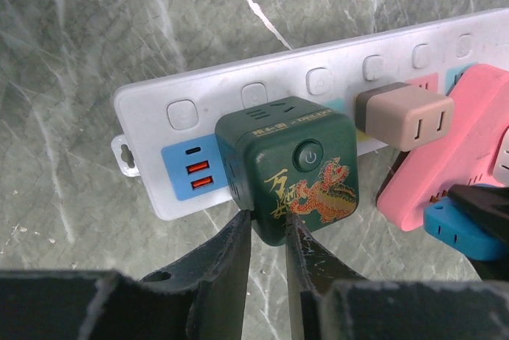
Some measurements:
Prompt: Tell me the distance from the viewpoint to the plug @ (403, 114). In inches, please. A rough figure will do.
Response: It's 7 inches away.

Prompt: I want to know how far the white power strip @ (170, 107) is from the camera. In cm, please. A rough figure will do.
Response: Estimated at 17 centimetres.

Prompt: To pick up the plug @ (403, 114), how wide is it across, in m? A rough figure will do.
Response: roughly 0.06 metres

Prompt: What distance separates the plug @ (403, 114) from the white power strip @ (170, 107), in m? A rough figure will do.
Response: It comes to 0.13 metres.

